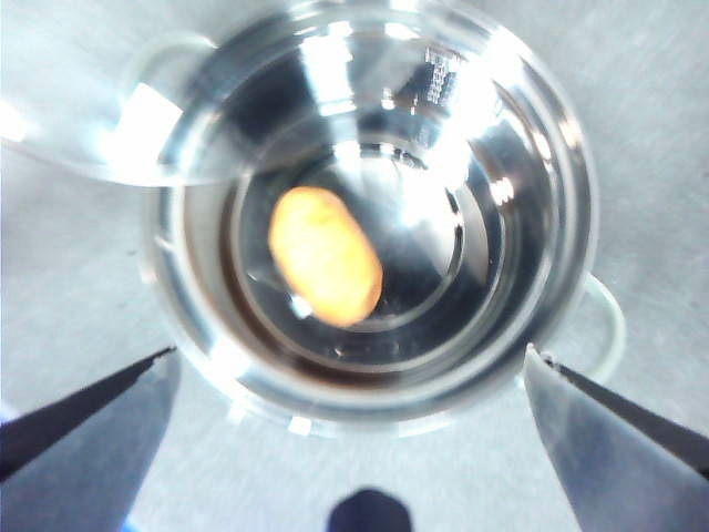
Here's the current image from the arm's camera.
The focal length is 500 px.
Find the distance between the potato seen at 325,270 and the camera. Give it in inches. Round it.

Close to 11 in.

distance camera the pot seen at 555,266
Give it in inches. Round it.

The camera is 10 in from the pot seen at 555,266.

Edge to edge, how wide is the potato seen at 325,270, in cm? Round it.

Best guess: 5 cm.

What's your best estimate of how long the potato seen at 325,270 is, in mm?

I make the potato seen at 325,270 about 91 mm.

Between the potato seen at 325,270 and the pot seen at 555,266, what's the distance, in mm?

Straight line: 125 mm.

